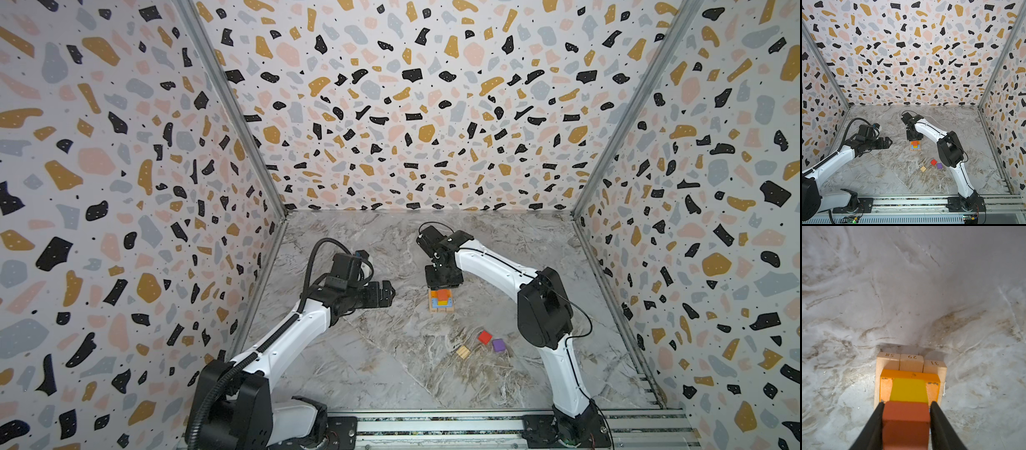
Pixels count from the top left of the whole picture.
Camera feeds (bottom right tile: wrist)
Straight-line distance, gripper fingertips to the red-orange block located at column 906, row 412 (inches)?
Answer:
About 0.6 in.
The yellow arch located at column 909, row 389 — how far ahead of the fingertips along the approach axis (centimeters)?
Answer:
Around 1.2 cm to go.
